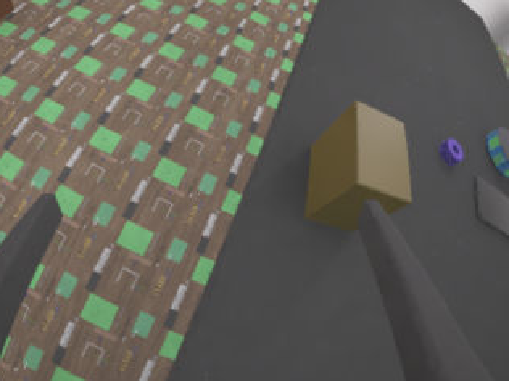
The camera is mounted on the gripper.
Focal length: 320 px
**How much farther forward along the approach axis is the block than the fingertips?**
Roughly 99 mm.

**Estimate how much forward motion is left before the fingertips come level with the gear.**
232 mm more.

**from the fingertips, is the spot at (379, 132) under 100 mm away
Write 1 for yes and 0 for no.**
0

**How big is the gap between the gripper tips and the spot at (368, 320)?**
228 mm away.

**how much further forward from the gripper tips to the spot at (239, 230)**
It's 103 mm.

**How far left/right must the TCP travel to sit in line with the gear?**
That's 286 mm to the right.

**how much to nudge the hand left or right for the block**
94 mm to the right to line up with the block.

